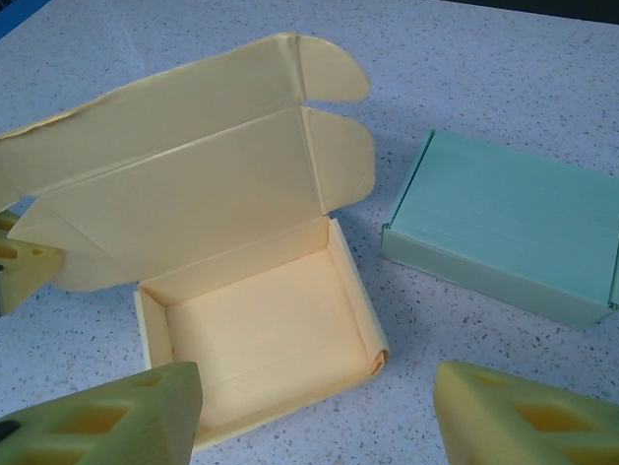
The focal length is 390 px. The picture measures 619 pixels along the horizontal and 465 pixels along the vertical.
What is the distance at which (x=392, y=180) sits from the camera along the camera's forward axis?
1.129 feet

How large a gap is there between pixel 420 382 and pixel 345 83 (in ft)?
0.642

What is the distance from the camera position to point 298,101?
19.3 centimetres

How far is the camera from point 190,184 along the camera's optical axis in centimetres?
21.0

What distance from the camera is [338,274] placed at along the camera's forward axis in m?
0.295

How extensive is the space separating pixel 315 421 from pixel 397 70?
1.162ft

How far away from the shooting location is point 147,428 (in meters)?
0.066

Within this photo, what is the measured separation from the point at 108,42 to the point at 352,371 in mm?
530

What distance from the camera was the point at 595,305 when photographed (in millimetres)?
229

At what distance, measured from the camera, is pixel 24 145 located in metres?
0.159

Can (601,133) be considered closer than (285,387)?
No

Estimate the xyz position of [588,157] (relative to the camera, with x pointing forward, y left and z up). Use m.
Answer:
(0.330, -0.242, 0.065)

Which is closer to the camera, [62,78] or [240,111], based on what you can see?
[240,111]

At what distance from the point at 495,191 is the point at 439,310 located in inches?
3.75

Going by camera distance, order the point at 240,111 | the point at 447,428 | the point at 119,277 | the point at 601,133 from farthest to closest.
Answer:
the point at 601,133
the point at 119,277
the point at 240,111
the point at 447,428

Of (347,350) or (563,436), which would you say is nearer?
(563,436)

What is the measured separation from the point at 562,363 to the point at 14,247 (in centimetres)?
33.4

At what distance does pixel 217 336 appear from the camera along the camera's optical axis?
0.289 meters

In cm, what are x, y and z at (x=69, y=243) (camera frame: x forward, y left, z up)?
(21.3, 13.3, -0.6)

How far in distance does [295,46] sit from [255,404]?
0.728 ft

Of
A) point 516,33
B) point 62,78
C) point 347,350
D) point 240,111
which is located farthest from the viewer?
point 62,78

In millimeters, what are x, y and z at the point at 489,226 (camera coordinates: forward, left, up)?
(264, -124, 4)

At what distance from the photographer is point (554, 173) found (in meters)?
0.277
